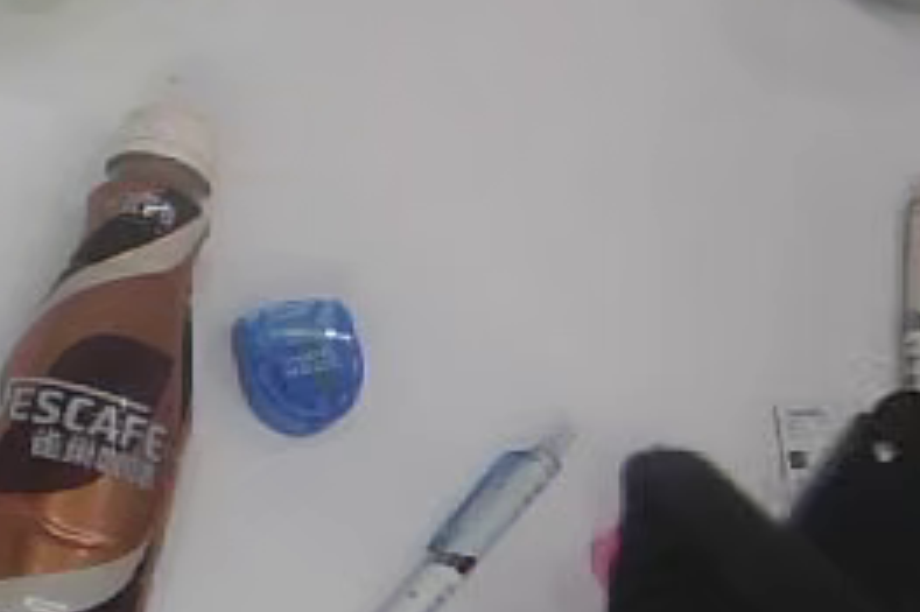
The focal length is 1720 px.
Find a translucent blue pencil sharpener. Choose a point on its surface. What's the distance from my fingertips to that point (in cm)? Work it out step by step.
Where the fingertips would meet: at (266, 575), depth ≈ 12.0 cm
Translucent blue pencil sharpener: at (295, 347), depth ≈ 51.9 cm
Forward = object depth - fingertip depth = 51.9 - 12.0 = 39.9 cm
Right of the fingertips ≈ 1.6 cm
Down from the fingertips ≈ 3.6 cm
Total distance = sqrt(forward^2 + right^2 + down^2) = sqrt(39.9^2 + 1.6^2 + 3.6^2) = 40.1 cm
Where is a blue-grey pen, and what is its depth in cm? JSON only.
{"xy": [515, 477], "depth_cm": 53.3}
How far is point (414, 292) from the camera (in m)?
0.56
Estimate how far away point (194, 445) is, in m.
0.52
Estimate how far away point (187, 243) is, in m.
0.50
